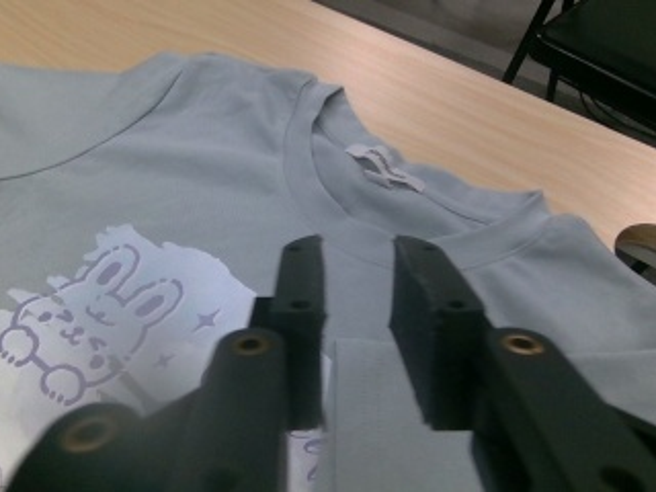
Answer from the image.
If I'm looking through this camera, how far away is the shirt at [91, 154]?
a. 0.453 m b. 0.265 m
b. 0.265 m

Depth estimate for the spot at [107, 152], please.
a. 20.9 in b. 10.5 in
b. 10.5 in

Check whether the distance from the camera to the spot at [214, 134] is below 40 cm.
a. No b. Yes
b. Yes

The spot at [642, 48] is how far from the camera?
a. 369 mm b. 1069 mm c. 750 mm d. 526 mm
c. 750 mm

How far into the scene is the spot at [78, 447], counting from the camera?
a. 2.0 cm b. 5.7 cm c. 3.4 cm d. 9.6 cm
b. 5.7 cm

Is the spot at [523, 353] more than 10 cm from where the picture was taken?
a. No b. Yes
a. No

